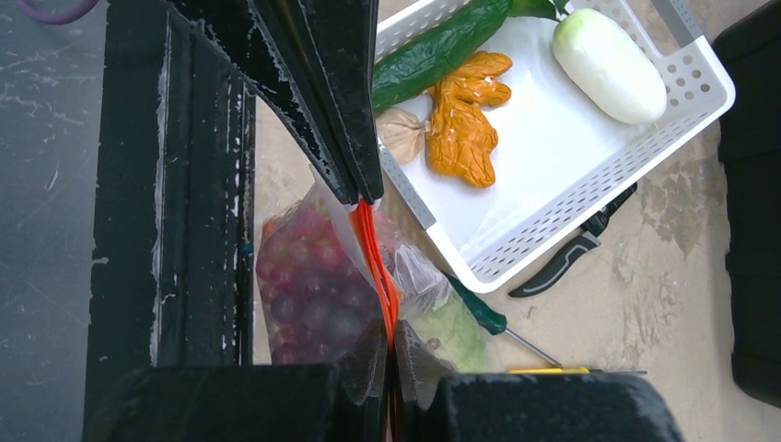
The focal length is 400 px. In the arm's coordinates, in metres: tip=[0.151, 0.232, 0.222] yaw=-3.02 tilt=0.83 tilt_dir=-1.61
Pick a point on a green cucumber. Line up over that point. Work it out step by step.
Green cucumber: pixel (429, 57)
Where the gripper would land: (366, 301)
Error right in the image: about 0.062 m
Error up in the image: about 0.192 m
Image right, in the arm's axes = (cos(yaw), sin(yaw)) = (cos(-3.02), sin(-3.02)) = (-0.993, -0.121)
Image up, in the arm's axes = (-sin(yaw), cos(yaw)) = (0.121, -0.993)
Move = error right * image right + error up * image up = 0.062 * (-0.993, -0.121) + 0.192 * (0.121, -0.993) = (-0.038, -0.198) m
New position = tip + move = (0.151, 0.232) + (-0.038, -0.198) = (0.113, 0.034) m
Length of the move = sqrt((-0.038)^2 + (-0.198)^2) = 0.202 m
Lined up already (within 0.02 m)? 0.202 >= 0.02, so no
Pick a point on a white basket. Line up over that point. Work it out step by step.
White basket: pixel (570, 157)
Where the gripper would land: (366, 301)
Error right in the image: about 0.216 m
Error up in the image: about 0.124 m
Image right, in the arm's axes = (cos(yaw), sin(yaw)) = (cos(-3.02), sin(-3.02)) = (-0.993, -0.121)
Image up, in the arm's axes = (-sin(yaw), cos(yaw)) = (0.121, -0.993)
Move = error right * image right + error up * image up = 0.216 * (-0.993, -0.121) + 0.124 * (0.121, -0.993) = (-0.199, -0.149) m
New position = tip + move = (0.151, 0.232) + (-0.199, -0.149) = (-0.048, 0.083) m
Length of the move = sqrt((-0.199)^2 + (-0.149)^2) = 0.249 m
Lined up already (within 0.02 m)? 0.249 >= 0.02, so no
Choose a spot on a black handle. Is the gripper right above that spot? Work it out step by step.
Black handle: pixel (584, 241)
Where the gripper would land: (366, 301)
Error right in the image: about 0.223 m
Error up in the image: about 0.039 m
Image right, in the arm's axes = (cos(yaw), sin(yaw)) = (cos(-3.02), sin(-3.02)) = (-0.993, -0.121)
Image up, in the arm's axes = (-sin(yaw), cos(yaw)) = (0.121, -0.993)
Move = error right * image right + error up * image up = 0.223 * (-0.993, -0.121) + 0.039 * (0.121, -0.993) = (-0.217, -0.066) m
New position = tip + move = (0.151, 0.232) + (-0.217, -0.066) = (-0.066, 0.166) m
Length of the move = sqrt((-0.217)^2 + (-0.066)^2) = 0.227 m
Lined up (within 0.02 m)? 0.227 >= 0.02, so no
